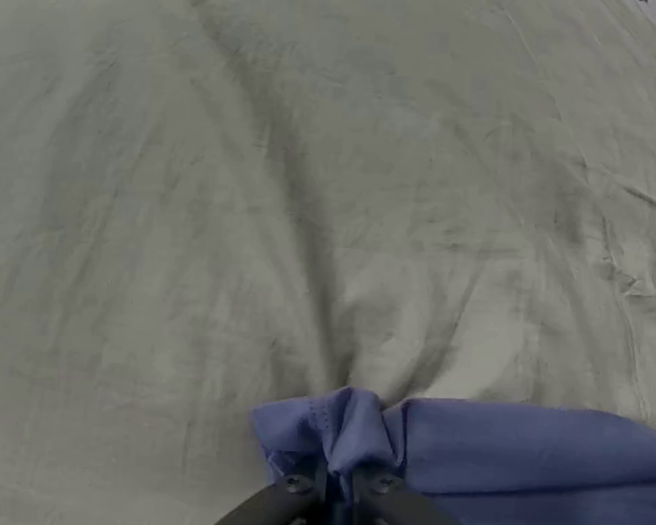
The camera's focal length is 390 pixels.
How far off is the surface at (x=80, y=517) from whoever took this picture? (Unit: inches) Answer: 2.7 inches
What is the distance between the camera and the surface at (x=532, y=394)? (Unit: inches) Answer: 3.9 inches
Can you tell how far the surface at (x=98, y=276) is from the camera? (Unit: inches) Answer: 4.0 inches
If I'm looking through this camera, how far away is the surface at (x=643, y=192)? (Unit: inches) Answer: 6.3 inches
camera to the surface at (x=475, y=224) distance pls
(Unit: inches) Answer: 5.0 inches
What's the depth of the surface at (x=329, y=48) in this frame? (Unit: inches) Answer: 6.6 inches
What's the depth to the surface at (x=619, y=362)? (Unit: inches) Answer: 4.3 inches
